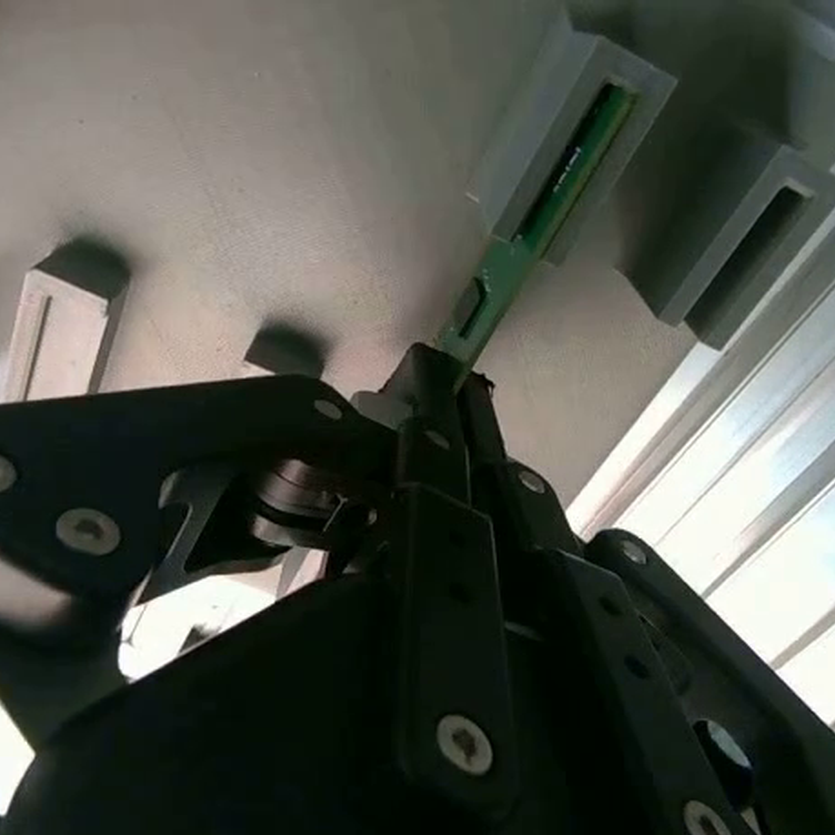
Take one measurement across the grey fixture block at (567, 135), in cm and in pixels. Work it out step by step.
True size ≈ 3.6 cm
Edge pixels: (508, 239), (618, 47)
Apparent size = √((618 − 508)² + (239 − 47)²) = 221 px
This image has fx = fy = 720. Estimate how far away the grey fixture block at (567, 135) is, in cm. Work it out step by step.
Distance from the camera = focal length × true size / apparent size = 720 × 3.6 / 221 = 11.7 cm
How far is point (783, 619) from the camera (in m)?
0.214
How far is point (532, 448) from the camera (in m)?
0.178
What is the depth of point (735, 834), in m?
0.068
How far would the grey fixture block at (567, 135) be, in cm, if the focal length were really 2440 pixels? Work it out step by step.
Distance from the camera = focal length × true size / apparent size = 2440 × 3.6 / 221 = 39.7 cm
